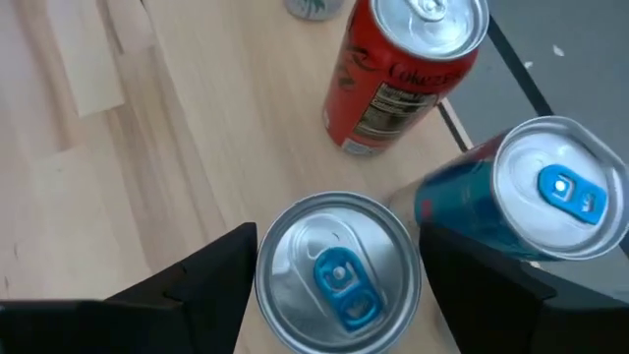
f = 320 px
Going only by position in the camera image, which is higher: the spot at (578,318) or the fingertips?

The fingertips

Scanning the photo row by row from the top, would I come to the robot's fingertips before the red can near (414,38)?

No

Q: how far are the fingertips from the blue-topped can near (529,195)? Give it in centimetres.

6.7 cm

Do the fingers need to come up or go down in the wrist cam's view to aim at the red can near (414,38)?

Up

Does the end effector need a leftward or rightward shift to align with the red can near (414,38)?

Right

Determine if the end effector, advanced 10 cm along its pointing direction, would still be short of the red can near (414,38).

No

